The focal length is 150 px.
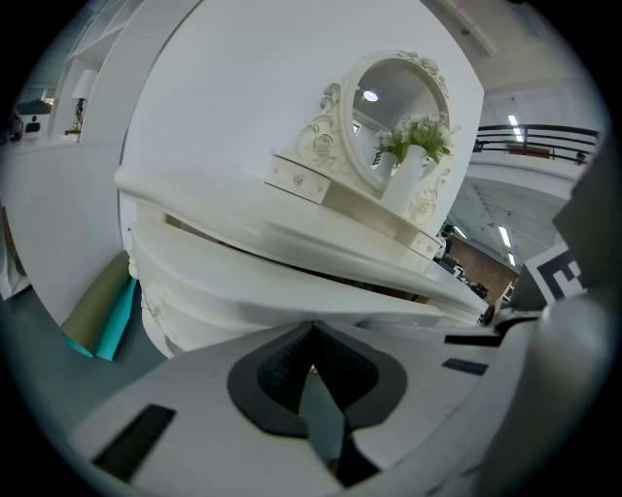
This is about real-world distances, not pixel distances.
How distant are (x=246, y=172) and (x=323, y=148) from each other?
0.268 metres

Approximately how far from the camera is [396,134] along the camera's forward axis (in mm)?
440

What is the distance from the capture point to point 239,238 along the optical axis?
11.2 centimetres

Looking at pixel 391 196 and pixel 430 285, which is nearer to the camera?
pixel 430 285

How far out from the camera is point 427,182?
484 millimetres

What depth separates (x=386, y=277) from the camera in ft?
0.507

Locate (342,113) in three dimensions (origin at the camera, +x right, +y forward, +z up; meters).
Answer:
(0.111, 0.380, 0.436)

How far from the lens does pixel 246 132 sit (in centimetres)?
39.2

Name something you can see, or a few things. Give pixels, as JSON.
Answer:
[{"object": "mirror", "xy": [389, 116]}]

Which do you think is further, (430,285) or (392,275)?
(430,285)

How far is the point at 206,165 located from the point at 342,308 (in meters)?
0.598

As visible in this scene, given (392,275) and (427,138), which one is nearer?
(392,275)

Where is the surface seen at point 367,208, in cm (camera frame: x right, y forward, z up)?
(20.4, 48.0, 12.8)

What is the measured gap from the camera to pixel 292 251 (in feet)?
0.394

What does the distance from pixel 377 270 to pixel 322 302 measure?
7.3 centimetres

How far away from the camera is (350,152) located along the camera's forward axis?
0.438 metres

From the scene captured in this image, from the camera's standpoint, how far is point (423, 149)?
348mm

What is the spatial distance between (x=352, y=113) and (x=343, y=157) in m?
0.162
